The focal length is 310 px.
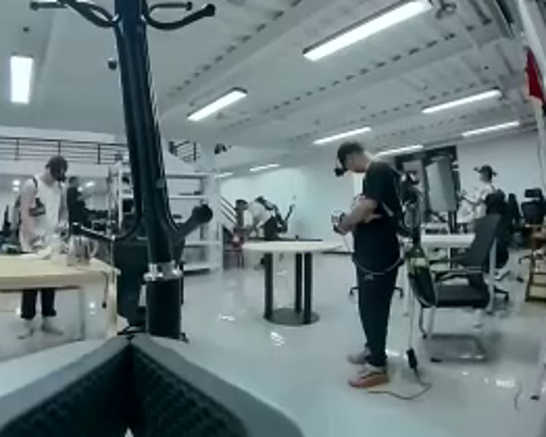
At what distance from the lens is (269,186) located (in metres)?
5.184

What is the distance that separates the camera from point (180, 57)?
3.208m

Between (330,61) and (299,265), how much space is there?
8.273 feet

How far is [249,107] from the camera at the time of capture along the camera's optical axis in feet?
16.110

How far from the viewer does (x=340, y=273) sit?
501.8 centimetres

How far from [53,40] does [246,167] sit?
3527 mm

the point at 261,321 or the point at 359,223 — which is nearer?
the point at 359,223

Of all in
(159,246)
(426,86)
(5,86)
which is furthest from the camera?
(426,86)

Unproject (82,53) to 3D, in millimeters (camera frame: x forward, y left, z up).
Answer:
(2409, 1761, 1650)

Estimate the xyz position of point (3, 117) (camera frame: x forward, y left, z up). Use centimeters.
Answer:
(293.8, 345.8, 131.3)

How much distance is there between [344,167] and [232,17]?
1.765m

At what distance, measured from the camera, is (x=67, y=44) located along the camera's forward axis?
7.279 feet

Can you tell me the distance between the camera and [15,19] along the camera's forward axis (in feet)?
5.639

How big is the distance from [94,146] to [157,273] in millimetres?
4281

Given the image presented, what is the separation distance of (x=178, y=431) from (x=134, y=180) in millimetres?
379

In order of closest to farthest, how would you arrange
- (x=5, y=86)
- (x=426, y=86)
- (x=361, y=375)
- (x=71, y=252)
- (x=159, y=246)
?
(x=159, y=246), (x=71, y=252), (x=361, y=375), (x=5, y=86), (x=426, y=86)

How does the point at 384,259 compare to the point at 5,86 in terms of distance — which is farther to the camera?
the point at 5,86

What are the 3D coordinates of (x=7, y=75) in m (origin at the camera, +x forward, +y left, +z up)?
(2.446, 2.907, 1.639)

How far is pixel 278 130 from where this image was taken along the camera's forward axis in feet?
16.957

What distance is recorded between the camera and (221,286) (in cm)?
449.7

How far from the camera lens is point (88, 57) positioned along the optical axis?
251.4 centimetres

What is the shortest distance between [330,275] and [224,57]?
3398 millimetres

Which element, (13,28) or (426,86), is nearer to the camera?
(13,28)
